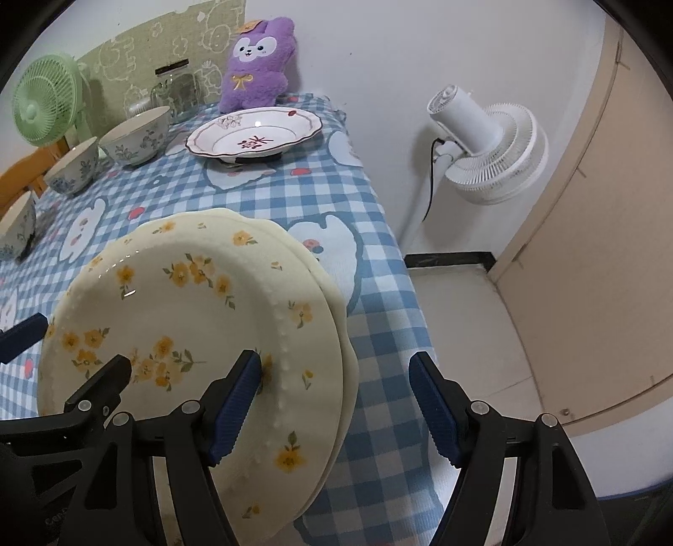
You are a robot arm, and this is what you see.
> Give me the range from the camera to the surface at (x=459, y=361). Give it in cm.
91.0
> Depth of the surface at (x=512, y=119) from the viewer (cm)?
37.1
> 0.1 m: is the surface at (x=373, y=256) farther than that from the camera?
yes
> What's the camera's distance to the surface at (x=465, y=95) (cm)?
35.3
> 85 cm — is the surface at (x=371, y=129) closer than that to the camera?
yes
